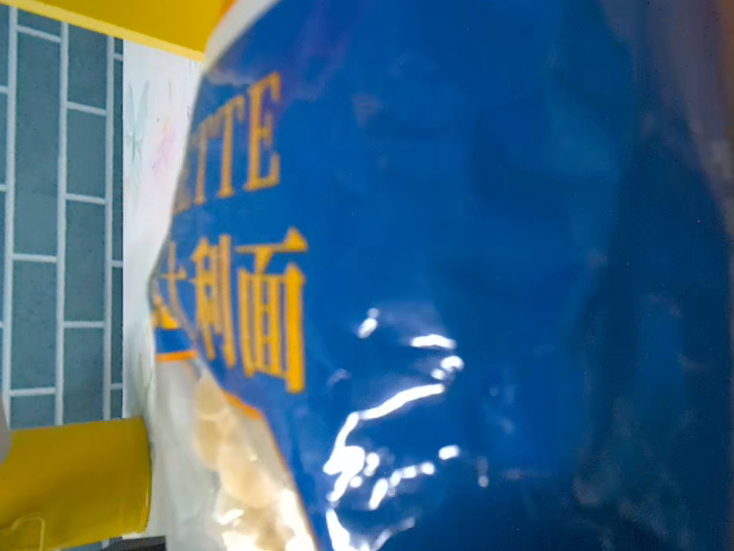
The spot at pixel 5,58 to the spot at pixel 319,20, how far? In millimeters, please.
Around 669 millimeters.
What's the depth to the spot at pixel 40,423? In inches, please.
Around 23.5 inches.
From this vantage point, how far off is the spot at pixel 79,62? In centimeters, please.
Around 64.7 centimeters.
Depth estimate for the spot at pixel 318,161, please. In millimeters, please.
Around 64 millimeters.
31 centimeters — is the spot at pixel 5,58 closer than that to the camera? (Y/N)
N.
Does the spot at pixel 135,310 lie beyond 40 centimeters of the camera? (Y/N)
Y.
